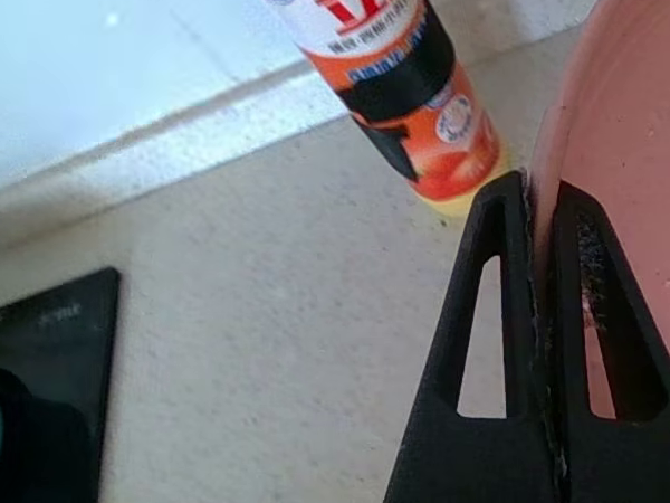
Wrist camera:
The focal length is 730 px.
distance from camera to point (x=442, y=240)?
Around 39.0 cm.
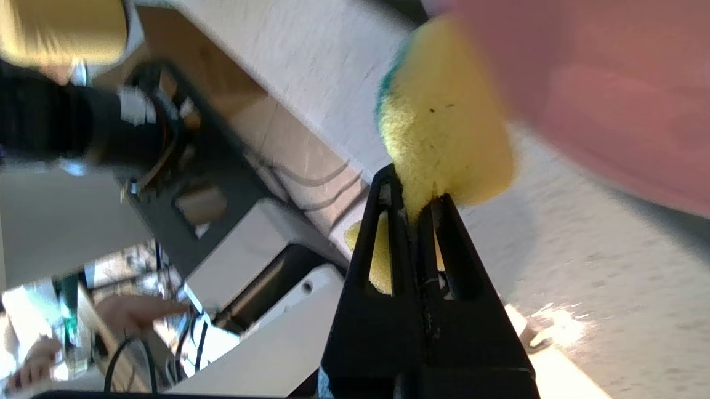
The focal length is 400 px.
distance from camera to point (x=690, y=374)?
Around 20.4 cm.
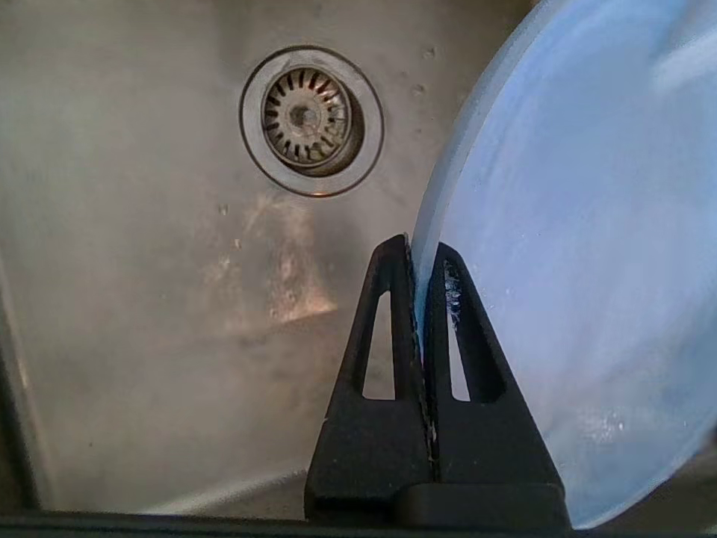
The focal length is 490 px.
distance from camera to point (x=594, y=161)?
Around 16.1 cm.
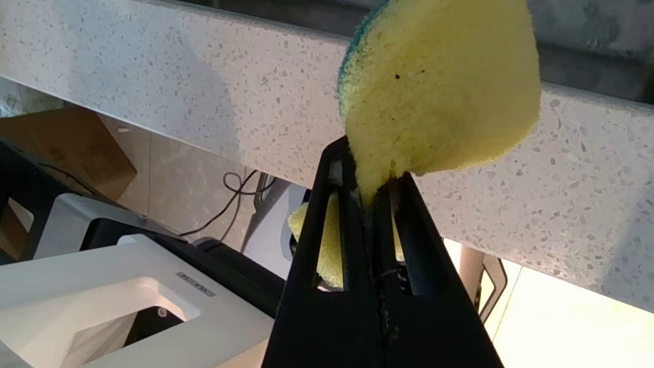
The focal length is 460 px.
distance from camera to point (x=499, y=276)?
Around 97.1 cm.
